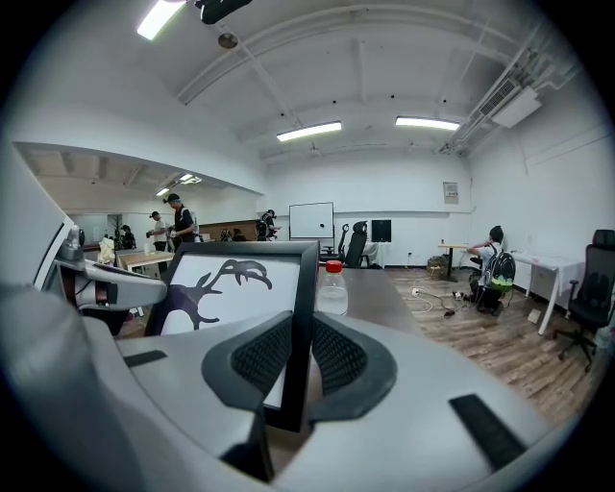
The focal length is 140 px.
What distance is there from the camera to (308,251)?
132 mm

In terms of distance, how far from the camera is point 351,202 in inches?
139.08

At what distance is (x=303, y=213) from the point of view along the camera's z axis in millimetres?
3900

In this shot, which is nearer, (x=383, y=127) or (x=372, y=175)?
(x=383, y=127)

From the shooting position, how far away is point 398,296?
557mm

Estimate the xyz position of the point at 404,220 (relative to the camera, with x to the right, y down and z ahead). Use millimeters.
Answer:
(2457, -541, 3200)

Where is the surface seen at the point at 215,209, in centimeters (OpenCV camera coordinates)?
(-328.9, -121.6, 475.8)

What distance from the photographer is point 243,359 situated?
2.21 inches

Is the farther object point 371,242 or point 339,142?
point 339,142

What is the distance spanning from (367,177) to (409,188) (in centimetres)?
111.3

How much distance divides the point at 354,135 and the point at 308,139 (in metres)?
1.109

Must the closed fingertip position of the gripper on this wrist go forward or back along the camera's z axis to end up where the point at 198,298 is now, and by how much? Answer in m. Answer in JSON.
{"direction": "forward", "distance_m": 0.025}

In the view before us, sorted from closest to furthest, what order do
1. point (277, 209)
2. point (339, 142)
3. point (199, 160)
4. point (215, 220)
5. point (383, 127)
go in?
point (199, 160) < point (383, 127) < point (339, 142) < point (277, 209) < point (215, 220)

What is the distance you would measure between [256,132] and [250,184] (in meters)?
1.314

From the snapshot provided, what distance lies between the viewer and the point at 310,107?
87.45 inches

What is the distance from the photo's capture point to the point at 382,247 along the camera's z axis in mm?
2611

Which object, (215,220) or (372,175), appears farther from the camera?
(215,220)

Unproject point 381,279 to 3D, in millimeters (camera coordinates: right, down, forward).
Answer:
(452, 219, 788)

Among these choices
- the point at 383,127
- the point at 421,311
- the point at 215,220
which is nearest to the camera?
the point at 421,311

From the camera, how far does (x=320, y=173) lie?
370.5 cm

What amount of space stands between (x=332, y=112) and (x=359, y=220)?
252.4 cm

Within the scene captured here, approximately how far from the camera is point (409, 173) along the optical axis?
9.843ft

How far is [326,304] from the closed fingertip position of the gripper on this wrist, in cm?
18.3

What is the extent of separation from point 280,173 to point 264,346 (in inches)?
179.87

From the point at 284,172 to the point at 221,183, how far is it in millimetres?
1854

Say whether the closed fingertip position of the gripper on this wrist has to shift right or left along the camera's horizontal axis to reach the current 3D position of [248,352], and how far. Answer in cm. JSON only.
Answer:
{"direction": "left", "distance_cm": 2.2}

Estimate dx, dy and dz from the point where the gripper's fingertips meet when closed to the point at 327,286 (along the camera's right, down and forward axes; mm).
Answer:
(49, 35, 169)
